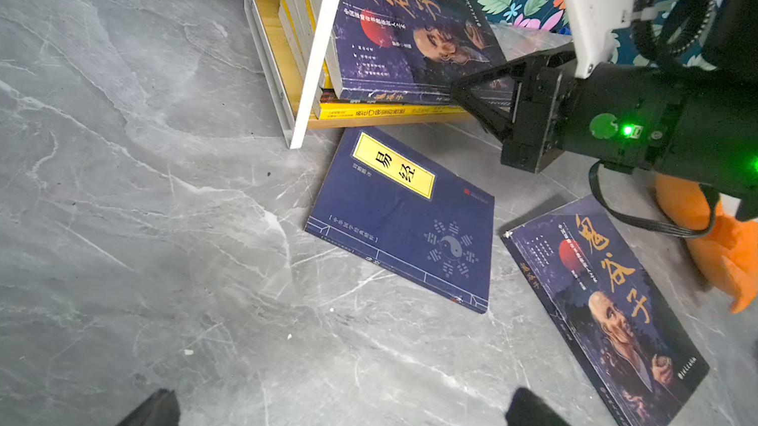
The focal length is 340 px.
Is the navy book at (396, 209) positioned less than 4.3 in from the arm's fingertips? no
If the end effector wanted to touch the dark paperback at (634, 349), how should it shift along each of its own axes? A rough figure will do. 12 in to the right, 7 in down, 7 in forward
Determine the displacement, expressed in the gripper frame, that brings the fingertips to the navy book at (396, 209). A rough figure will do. 2 in to the right, 2 in down, 10 in forward
